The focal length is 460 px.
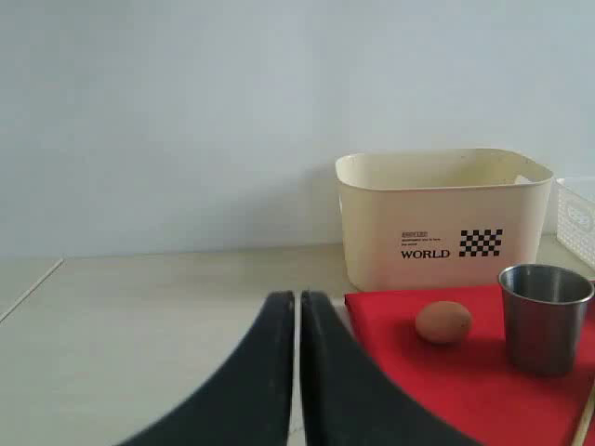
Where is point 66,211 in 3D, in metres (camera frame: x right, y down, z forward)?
(-0.343, 0.013, 0.691)

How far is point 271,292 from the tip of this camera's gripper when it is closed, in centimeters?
47.6

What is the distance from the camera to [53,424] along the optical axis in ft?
1.31

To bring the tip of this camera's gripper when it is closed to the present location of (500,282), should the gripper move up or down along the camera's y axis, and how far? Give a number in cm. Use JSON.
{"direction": "down", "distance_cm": 4.1}

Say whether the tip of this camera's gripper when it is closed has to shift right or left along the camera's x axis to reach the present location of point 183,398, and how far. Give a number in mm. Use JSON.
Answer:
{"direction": "left", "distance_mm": 103}

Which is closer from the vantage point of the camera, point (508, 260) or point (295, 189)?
point (508, 260)

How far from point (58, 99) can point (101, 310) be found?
0.972 ft

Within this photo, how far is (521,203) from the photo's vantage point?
0.53 meters

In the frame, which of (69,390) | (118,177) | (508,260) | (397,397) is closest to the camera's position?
(397,397)

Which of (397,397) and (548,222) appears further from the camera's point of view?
(548,222)

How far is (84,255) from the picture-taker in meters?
0.72

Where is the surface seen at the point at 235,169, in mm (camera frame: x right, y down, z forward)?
(-89, -49, 680)

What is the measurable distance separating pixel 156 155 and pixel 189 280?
18.8 cm

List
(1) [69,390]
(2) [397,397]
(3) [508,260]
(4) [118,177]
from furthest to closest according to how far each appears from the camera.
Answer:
(4) [118,177], (3) [508,260], (1) [69,390], (2) [397,397]

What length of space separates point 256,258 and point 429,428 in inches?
24.68

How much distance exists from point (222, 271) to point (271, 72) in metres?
0.29

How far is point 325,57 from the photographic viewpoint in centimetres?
63.0

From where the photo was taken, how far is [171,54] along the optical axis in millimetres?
622

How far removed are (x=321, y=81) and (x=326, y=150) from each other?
9.9 cm

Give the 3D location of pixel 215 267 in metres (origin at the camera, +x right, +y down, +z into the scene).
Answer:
(-0.116, 0.094, 0.662)

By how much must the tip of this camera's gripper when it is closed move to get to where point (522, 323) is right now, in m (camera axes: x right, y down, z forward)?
(0.196, 0.074, 0.283)

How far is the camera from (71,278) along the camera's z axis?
0.65 meters

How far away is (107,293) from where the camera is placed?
608mm

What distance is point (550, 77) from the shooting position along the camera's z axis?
65.4 cm

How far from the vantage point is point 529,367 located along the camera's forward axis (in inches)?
16.09

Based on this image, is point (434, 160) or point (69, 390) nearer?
point (69, 390)

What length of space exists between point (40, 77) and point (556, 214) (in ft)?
2.59
